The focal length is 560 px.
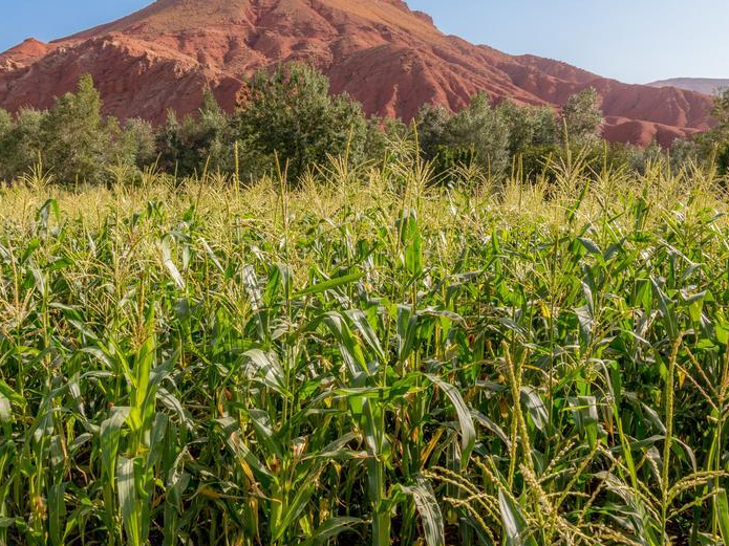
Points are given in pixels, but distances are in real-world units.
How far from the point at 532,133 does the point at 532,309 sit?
40.4 metres

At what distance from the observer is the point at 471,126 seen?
35.7 metres

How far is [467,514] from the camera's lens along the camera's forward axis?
198 cm

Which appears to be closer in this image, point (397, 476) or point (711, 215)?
point (397, 476)

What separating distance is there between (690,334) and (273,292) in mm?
1939

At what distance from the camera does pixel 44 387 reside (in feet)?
7.68

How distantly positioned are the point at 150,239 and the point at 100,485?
1.71 metres

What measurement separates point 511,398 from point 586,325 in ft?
1.49

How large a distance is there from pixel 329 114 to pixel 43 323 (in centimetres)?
2368

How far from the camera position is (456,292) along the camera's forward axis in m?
2.70

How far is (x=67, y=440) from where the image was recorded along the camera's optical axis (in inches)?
87.8

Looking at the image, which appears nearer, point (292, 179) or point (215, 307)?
point (215, 307)

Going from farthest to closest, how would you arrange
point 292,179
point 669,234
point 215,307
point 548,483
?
point 292,179
point 669,234
point 215,307
point 548,483

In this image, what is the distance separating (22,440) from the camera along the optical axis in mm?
2088

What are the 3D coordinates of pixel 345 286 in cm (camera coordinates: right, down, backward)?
(-9, 7, -270)

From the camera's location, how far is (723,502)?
4.47 feet

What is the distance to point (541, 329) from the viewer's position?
2.71 metres

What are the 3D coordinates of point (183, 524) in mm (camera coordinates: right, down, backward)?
(-618, 855, -1875)

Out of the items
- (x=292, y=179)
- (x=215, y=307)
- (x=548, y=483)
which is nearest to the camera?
(x=548, y=483)

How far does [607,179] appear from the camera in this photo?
3.65 m

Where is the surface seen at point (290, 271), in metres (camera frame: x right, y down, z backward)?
(-0.28, 0.00, -2.10)

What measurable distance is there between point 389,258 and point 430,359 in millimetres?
952

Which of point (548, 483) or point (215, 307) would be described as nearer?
point (548, 483)
